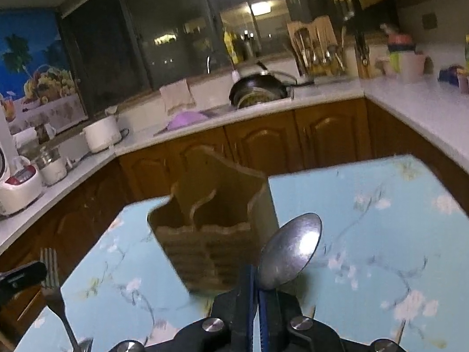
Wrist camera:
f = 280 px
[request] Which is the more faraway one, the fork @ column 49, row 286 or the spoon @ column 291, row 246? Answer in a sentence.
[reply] Out of the fork @ column 49, row 286 and the spoon @ column 291, row 246, the one further from the camera is the fork.
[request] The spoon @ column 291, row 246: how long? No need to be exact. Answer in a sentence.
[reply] Physically, the spoon @ column 291, row 246 is about 4 cm in length.
